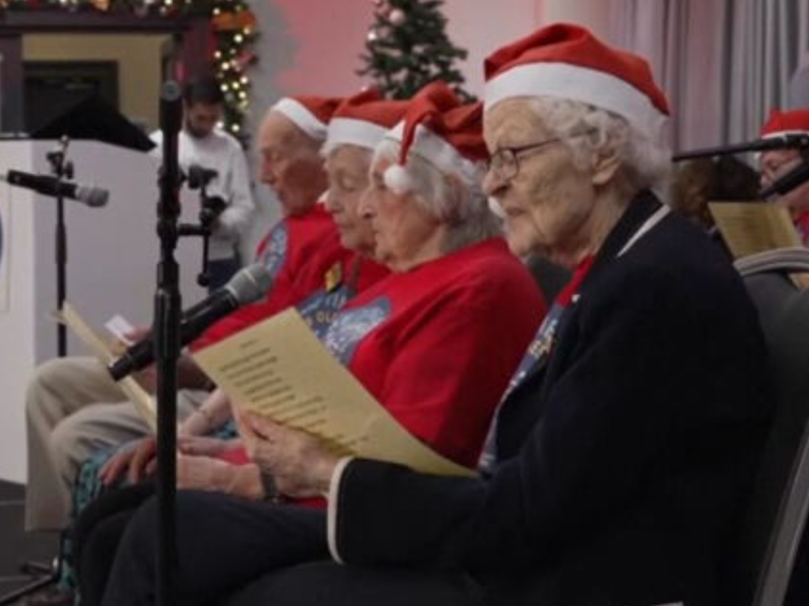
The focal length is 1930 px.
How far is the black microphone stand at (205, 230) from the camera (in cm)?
450.8
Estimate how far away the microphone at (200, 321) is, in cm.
225.4
